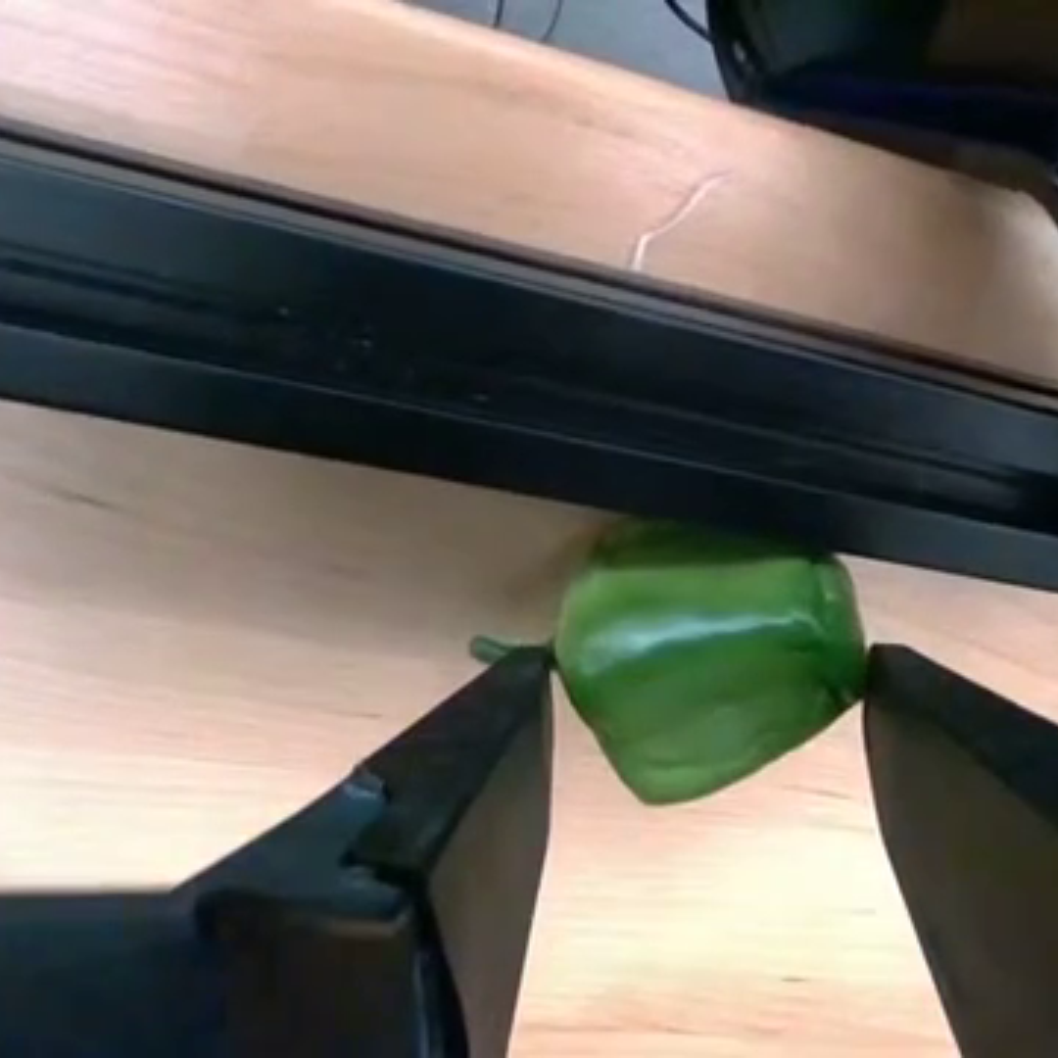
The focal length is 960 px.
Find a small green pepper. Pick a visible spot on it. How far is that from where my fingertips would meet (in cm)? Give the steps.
Where the fingertips would meet: pixel (704, 692), depth ≈ 10.9 cm
Small green pepper: pixel (712, 636), depth ≈ 10.4 cm
Forward = object depth - fingertip depth = 10.4 - 10.9 = -0.5 cm
Right of the fingertips ≈ 0.0 cm
Down from the fingertips ≈ -0.7 cm
Distance = sqrt(forward^2 + right^2 + down^2) = sqrt((-0.5)^2 + 0.0^2 + (-0.7)^2) = 0.9 cm
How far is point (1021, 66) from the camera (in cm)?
8.8
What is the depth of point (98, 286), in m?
0.079
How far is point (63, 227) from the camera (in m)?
0.076
